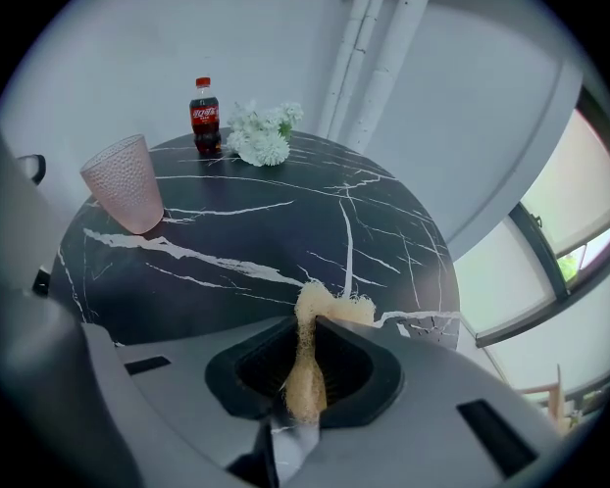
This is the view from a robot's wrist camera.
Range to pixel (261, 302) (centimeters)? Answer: 11.7 cm
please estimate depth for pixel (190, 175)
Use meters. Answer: 0.209 m
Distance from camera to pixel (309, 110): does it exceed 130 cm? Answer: no
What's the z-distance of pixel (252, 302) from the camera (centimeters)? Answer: 11.6 cm
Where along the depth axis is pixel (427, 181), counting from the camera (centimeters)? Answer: 51.5 cm
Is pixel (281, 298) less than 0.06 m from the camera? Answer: no
